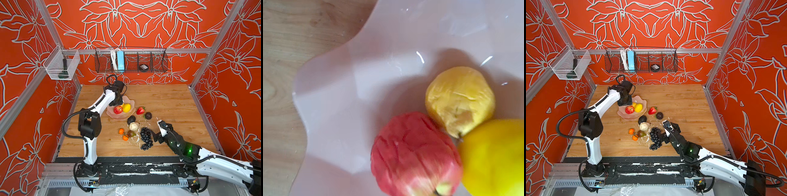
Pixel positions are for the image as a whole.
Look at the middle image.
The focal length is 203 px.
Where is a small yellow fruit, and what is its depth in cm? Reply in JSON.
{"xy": [459, 99], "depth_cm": 15.6}
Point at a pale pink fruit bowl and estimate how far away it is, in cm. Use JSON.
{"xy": [350, 103], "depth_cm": 18.0}
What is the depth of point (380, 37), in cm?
16.4
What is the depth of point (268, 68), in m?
0.215
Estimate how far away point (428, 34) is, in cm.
17.0
